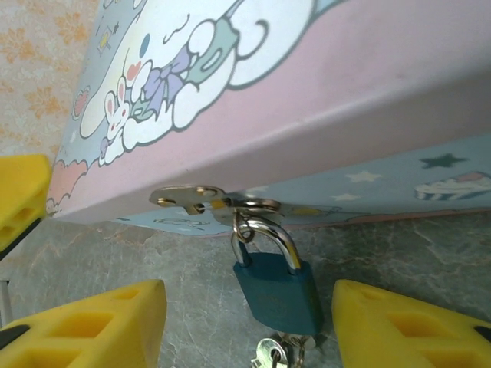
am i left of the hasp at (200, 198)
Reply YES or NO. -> NO
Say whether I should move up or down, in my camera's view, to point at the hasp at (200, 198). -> up
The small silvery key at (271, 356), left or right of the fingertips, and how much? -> right by 8 millimetres
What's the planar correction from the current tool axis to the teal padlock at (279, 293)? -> right by 8 millimetres, up by 5 millimetres
